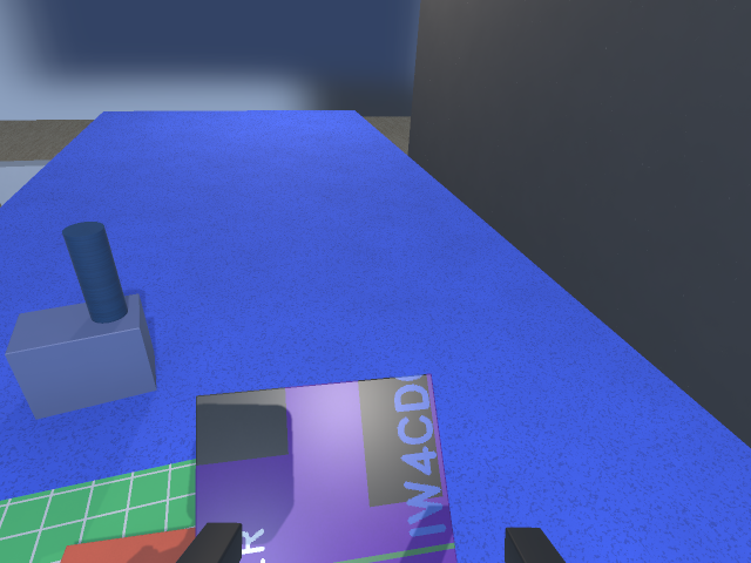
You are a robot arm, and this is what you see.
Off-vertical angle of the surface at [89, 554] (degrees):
90 deg
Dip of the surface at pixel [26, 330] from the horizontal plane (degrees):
0 deg
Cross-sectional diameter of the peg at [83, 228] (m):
0.021 m
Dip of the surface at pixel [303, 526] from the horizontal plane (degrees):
42 deg
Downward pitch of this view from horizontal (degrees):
31 deg
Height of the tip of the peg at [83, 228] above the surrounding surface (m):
0.058 m
